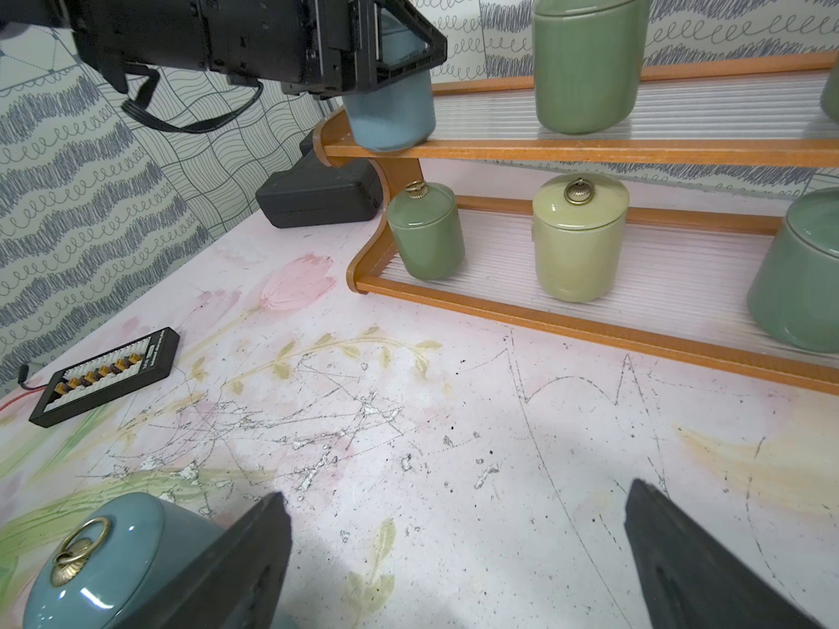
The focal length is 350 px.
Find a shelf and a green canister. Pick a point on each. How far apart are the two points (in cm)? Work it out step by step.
Shelf: pixel (583, 148), depth ≈ 24.3 cm
Green canister: pixel (426, 235), depth ≈ 35.4 cm
Gap in the image plane ≈ 12.3 cm
Depth gap = 35.4 − 24.3 = 11.1 cm
Straight-line distance = √(gap in the image plane² + depth gap²) = √(12.3² + 11.1²) = 16.6 cm
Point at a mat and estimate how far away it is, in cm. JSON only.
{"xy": [448, 381], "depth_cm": 33.5}
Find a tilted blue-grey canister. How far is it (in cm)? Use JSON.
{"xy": [390, 108], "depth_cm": 28.6}
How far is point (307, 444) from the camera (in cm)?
32.1
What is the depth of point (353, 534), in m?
0.265
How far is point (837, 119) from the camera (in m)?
0.204
